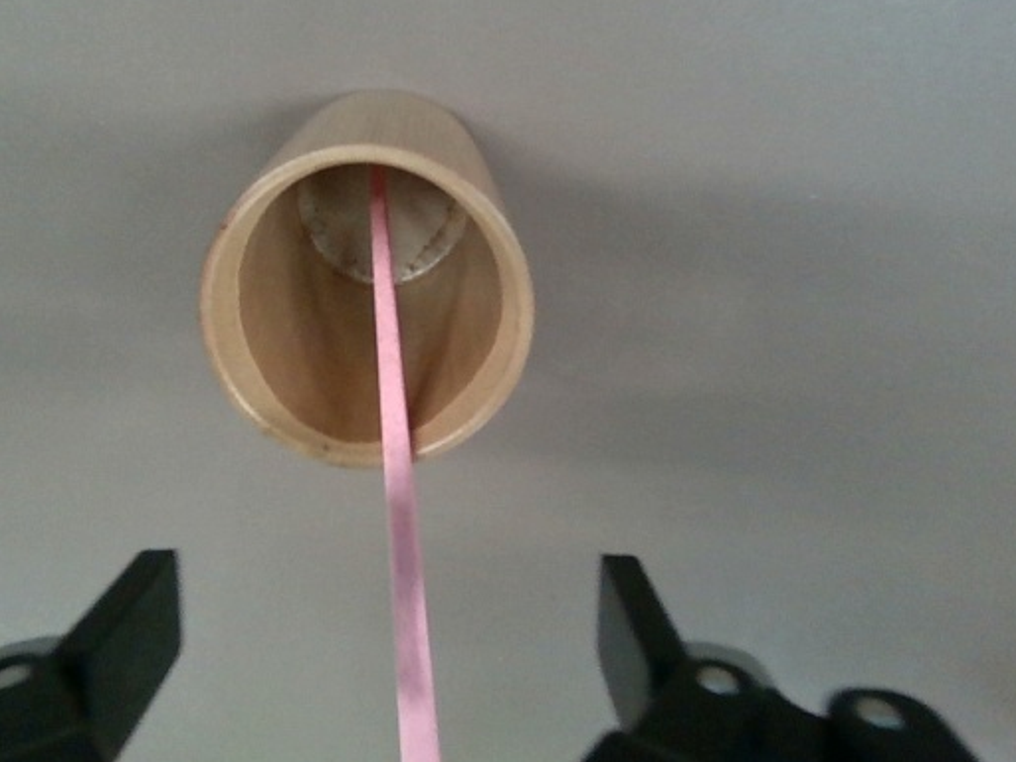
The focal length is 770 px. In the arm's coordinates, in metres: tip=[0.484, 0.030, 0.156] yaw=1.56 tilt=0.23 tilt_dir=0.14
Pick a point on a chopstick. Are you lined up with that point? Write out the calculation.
Chopstick: at (403, 491)
Where the gripper would land: (396, 542)
Gap right in the picture ≈ 0.001 m
Gap up in the picture ≈ 0.005 m
Picture right, in the arm's axes = (cos(yaw), sin(yaw)) = (cos(1.56), sin(1.56)) = (0.011, 1.000)
Picture up, in the arm's axes = (-sin(yaw), cos(yaw)) = (-1.000, 0.011)
Move = gap right × picture right + gap up × picture up = 0.001 × (0.011, 1.000) + 0.005 × (-1.000, 0.011) = (-0.005, 0.001) m
New position = tip + move = (0.484, 0.030) + (-0.005, 0.001) = (0.479, 0.031) m
Length of the move = √((-0.005)² + 0.001²) = 0.005 m
Lined up (within 0.02 m)? 0.005 < 0.02, so yes
